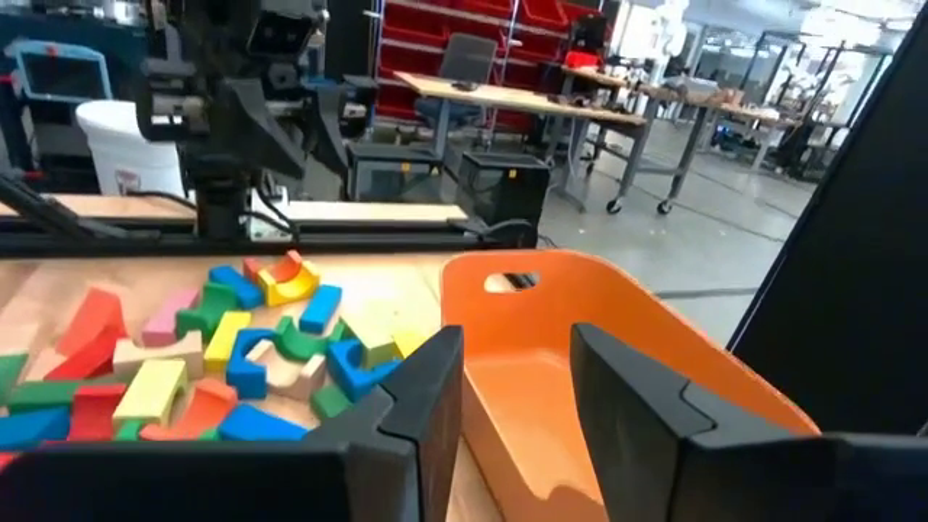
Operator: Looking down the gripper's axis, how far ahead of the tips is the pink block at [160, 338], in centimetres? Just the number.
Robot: 27.0
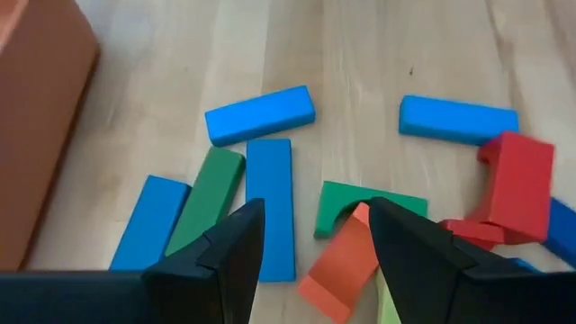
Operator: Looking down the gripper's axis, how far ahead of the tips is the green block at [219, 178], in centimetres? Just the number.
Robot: 8.0
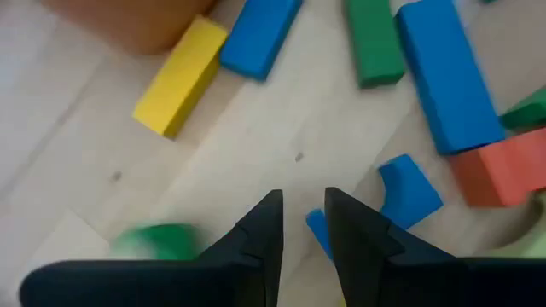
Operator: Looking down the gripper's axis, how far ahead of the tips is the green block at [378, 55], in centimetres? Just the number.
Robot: 7.2
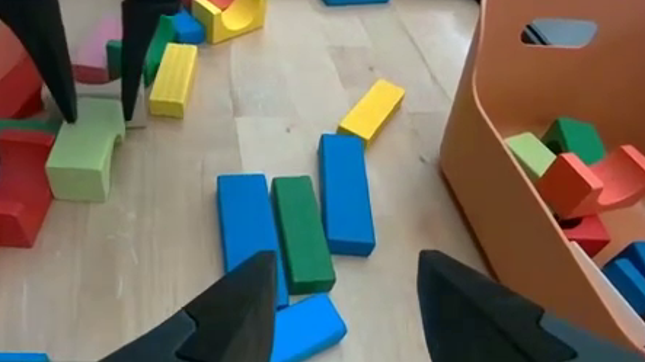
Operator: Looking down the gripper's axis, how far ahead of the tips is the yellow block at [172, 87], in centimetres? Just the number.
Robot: 23.3
